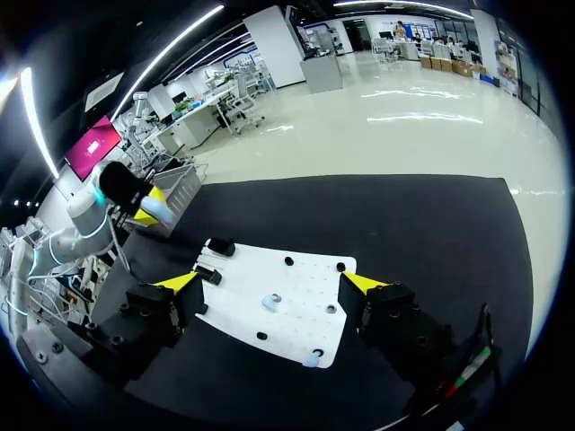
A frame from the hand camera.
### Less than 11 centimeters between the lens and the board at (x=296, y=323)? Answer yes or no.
no

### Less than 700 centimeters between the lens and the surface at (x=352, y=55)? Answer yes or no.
yes

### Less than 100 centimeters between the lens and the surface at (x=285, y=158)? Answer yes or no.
no

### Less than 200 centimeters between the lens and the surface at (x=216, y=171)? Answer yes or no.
no

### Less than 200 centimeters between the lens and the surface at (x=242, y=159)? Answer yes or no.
no

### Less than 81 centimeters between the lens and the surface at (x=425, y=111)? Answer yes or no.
no

